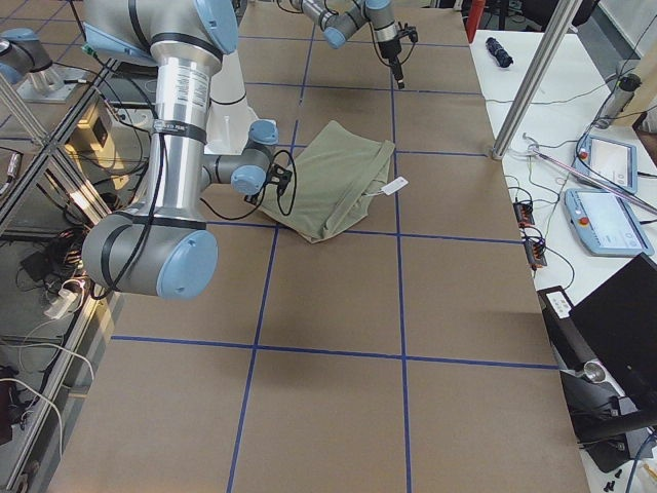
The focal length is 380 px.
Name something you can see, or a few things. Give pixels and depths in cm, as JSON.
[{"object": "grey water bottle", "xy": [627, 85], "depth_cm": 157.0}, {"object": "metal cane rod", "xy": [536, 150], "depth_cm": 162.2}, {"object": "white power strip", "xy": [62, 300], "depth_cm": 184.8}, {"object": "aluminium frame post", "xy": [564, 16], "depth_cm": 101.5}, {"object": "dark blue folded cloth", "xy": [501, 55], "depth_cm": 198.2}]
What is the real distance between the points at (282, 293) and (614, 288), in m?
0.825
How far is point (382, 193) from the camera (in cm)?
133.6
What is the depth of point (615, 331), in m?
0.883
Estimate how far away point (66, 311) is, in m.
1.851
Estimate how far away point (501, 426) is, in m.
0.910
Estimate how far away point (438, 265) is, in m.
1.170
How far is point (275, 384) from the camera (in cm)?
96.4
